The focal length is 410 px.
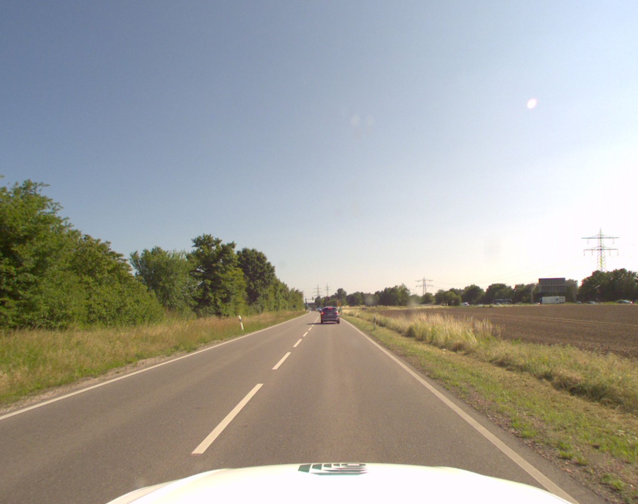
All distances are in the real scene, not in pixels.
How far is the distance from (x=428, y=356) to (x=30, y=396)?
9.78 meters

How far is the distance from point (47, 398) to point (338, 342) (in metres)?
11.8

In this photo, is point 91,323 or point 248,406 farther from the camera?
point 91,323

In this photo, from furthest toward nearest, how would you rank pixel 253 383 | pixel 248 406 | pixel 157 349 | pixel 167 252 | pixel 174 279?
pixel 167 252, pixel 174 279, pixel 157 349, pixel 253 383, pixel 248 406

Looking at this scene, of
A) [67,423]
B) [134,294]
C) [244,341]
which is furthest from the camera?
[134,294]

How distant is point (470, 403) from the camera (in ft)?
20.2

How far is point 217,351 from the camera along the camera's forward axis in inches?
573

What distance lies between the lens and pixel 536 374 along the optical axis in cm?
884

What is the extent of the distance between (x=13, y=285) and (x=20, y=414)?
811cm

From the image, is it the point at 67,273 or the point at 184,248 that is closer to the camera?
the point at 67,273

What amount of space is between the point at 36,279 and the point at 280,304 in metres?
64.3

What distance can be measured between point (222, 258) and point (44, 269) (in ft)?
67.3

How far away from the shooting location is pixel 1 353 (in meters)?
10.6

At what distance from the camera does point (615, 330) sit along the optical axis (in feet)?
95.9

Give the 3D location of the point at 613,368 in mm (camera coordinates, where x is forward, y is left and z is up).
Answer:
(7713, -5720, -2237)

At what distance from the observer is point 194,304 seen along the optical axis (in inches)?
1228

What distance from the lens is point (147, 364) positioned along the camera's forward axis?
11.5m

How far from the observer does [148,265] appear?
31263mm

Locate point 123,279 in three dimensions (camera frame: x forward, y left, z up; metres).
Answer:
(20.88, 9.75, -1.44)

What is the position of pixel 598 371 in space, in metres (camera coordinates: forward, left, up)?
(7.21, -5.07, -2.14)

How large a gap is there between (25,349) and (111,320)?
7.03 meters

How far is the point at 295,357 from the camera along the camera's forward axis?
1225cm

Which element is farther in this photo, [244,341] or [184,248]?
[184,248]
